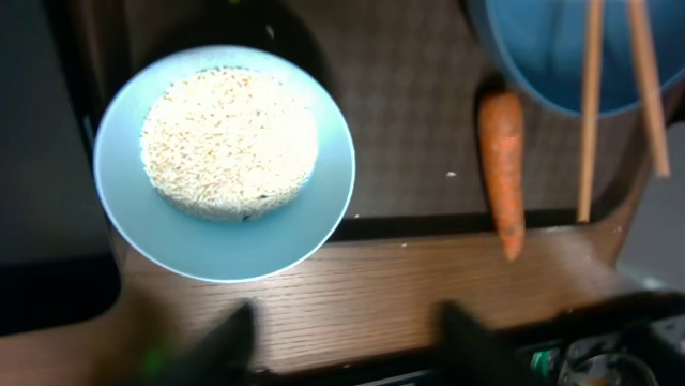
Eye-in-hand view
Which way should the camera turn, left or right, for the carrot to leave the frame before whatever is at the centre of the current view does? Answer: left
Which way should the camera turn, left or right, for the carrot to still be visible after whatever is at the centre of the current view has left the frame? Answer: right
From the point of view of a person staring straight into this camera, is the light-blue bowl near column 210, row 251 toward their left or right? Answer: right
